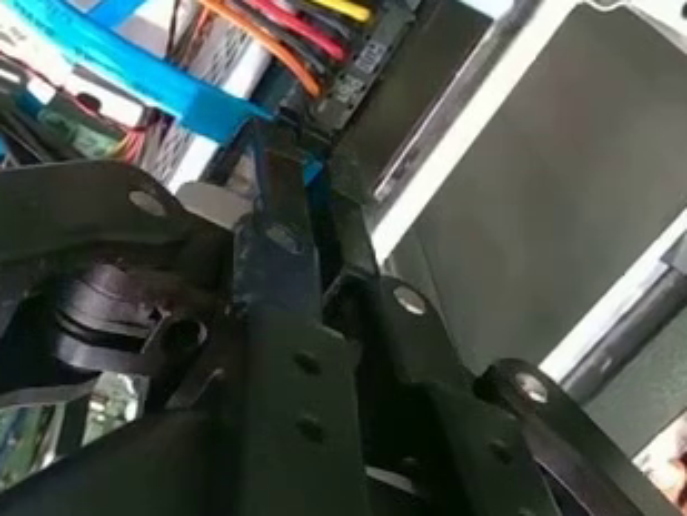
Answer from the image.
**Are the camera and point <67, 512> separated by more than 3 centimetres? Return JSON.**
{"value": true}

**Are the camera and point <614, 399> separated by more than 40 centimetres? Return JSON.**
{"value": false}

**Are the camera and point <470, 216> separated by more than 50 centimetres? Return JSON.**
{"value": false}

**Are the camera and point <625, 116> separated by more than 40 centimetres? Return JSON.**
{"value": false}

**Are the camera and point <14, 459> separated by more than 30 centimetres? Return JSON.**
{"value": true}

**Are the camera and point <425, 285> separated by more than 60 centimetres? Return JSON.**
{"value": false}

